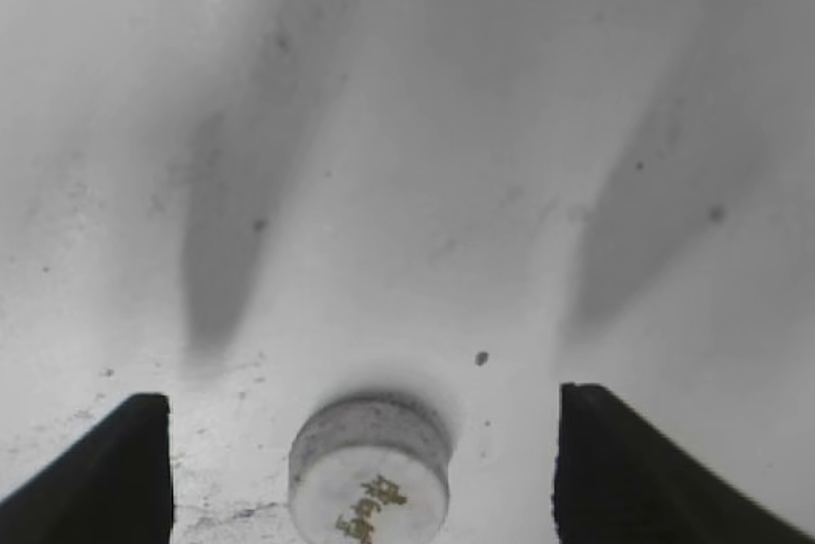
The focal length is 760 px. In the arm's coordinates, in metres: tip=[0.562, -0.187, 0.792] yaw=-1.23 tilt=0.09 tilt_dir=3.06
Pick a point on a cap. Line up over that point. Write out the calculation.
Cap: pixel (370, 479)
Going straight down, the gripper lands at: (371, 395)
Offset right in the picture ≈ 0.000 m
Offset up in the picture ≈ -0.012 m
Picture right, in the arm's axes = (cos(yaw), sin(yaw)) = (cos(-1.23), sin(-1.23)) = (0.334, -0.942)
Picture up, in the arm's axes = (-sin(yaw), cos(yaw)) = (0.942, 0.334)
Move = offset right × picture right + offset up × picture up = 0.000 × (0.334, -0.942) + (-0.012) × (0.942, 0.334) = (-0.011, -0.004) m
Goal = tip + move = (0.562, -0.187) + (-0.011, -0.004) = (0.551, -0.191) m
Length of the move = √((-0.011)² + (-0.004)²) = 0.012 m
Lined up to begin with (within 0.02 m)? 0.012 < 0.02, so yes
